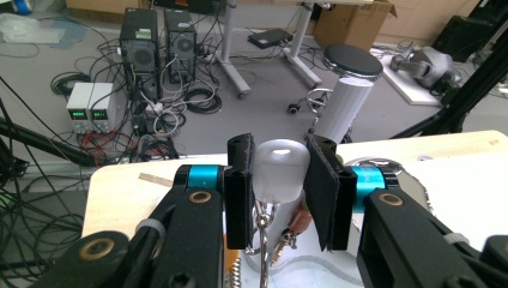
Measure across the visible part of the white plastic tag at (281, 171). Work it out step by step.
Real size ≈ 2.6 cm
Opposite edges: (281, 139), (281, 203)
Apparent size = 203 - 139 = 64 px
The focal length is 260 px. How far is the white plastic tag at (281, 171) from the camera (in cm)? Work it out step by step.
Depth = focal length * real size / apparent size = 260 * 2.6 / 64 = 10.6 cm
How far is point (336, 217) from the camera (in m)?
0.076
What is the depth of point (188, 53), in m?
1.510
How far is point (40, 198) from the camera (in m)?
0.969
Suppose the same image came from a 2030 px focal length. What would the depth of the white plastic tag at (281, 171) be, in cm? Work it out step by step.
Depth = focal length * real size / apparent size = 2030 * 2.6 / 64 = 82.5 cm
